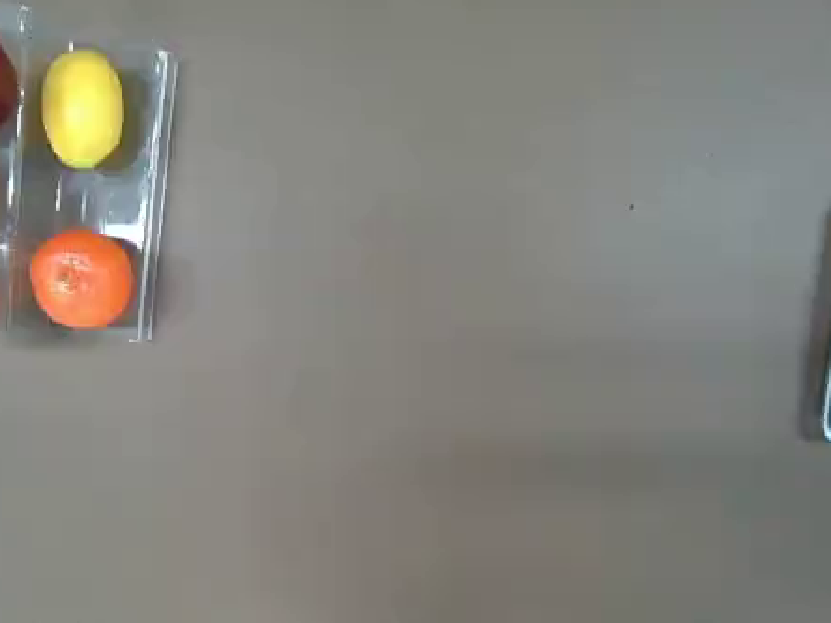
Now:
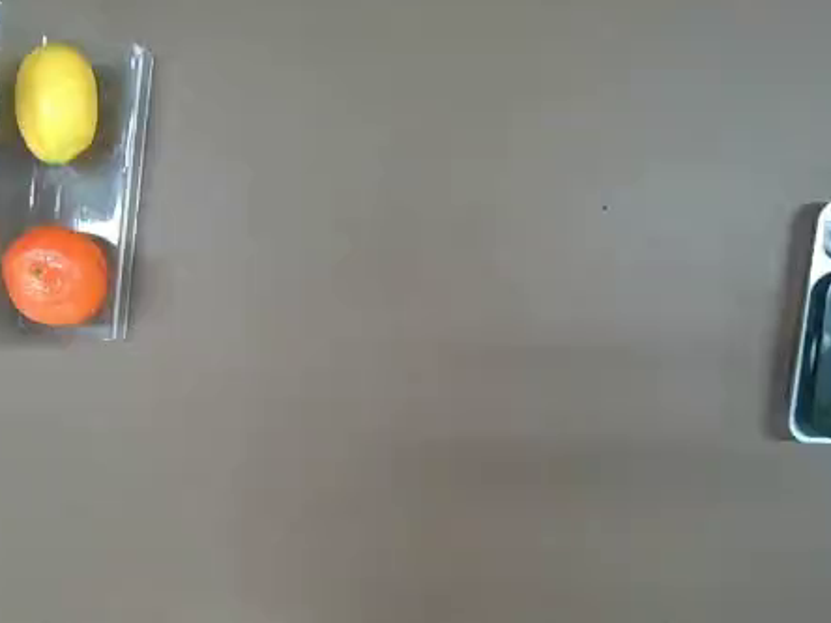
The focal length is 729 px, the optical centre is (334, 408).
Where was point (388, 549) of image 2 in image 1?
[411, 551]
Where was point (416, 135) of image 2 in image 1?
[440, 136]
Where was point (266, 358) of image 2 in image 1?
[290, 360]
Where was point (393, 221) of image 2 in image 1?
[417, 223]
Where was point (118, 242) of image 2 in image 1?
[143, 244]
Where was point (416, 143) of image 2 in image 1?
[440, 143]
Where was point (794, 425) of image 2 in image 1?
[828, 428]
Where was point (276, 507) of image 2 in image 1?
[299, 509]
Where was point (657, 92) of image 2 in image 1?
[686, 90]
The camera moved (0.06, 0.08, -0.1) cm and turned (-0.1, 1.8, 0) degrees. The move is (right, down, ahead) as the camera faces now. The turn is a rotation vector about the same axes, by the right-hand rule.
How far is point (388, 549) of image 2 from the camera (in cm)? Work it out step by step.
Match in image 1: (411, 551)
Lens distortion: small
With the camera's turn undone = (411, 551) rotated by (0.1, -1.8, 0) degrees = (388, 549)
Shift in x = 388 - 388 = 0 px, too small to triangulate
Depth: about 65.6 cm
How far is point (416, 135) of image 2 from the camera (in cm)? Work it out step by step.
Match in image 1: (440, 136)
Lens distortion: small
With the camera's turn undone = (440, 136) rotated by (0.1, -1.8, 0) degrees = (417, 136)
Shift in x = 417 - 416 = 1 px, too small to triangulate
Depth: about 59.4 cm
